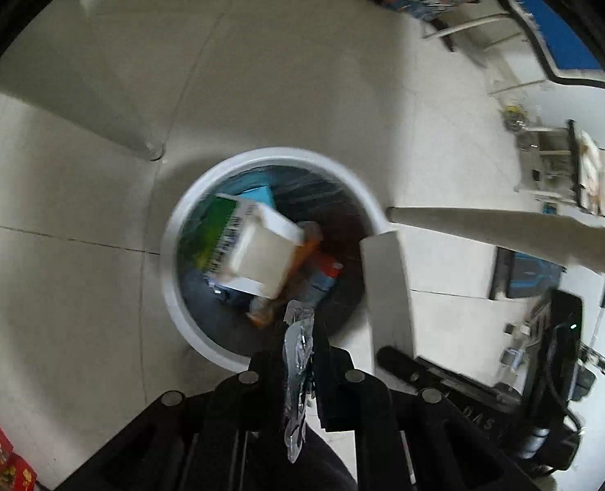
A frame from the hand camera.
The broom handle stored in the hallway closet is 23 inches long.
Estimate the true distance between the point at (147, 99) and the white trash bin near (172, 271). I need it in cm. Roughly is fine. Answer in JSON.
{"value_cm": 42}
Tell which is farther away: the white trash bin near (172, 271) or the point at (281, 61). Answer in JSON.
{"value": "point at (281, 61)"}
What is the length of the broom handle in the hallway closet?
23 inches
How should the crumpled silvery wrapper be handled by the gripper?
Grip it lightly near its upper end so it doesn't slip out or tear.
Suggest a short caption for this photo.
Gripper over a waste bin
Distance from the point at (216, 84) to the point at (133, 295)? I need it in cm. Roughly is fine. Answer in JSON.
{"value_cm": 47}
Say the depth of the point at (491, 345). I need it in cm. Roughly is fine. Answer in JSON.
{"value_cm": 106}
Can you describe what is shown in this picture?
A black gripper holds a crumpled silvery wrapper over a round, white-rimmed bin containing boxes and wrappers on a pale tiled floor.
